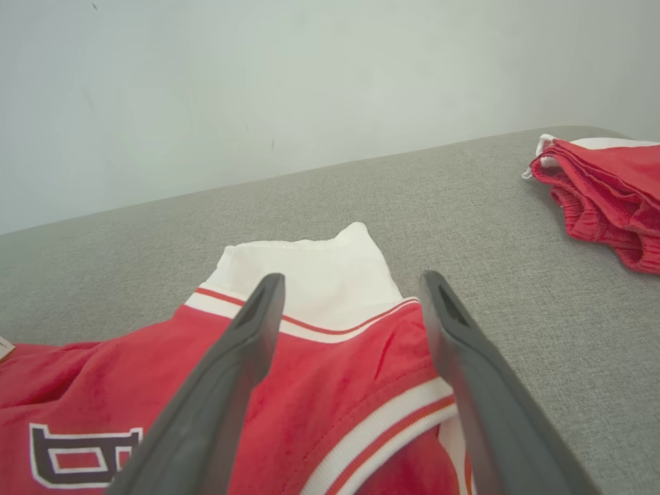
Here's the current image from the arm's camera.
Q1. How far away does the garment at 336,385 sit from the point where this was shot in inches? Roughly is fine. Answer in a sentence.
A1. The camera is separated from the garment at 336,385 by 6 in.

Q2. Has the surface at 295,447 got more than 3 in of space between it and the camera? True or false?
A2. True

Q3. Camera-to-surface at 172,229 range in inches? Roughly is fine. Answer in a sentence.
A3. The surface at 172,229 sits 15 in from the camera.

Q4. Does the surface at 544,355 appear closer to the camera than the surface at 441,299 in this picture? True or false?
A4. False

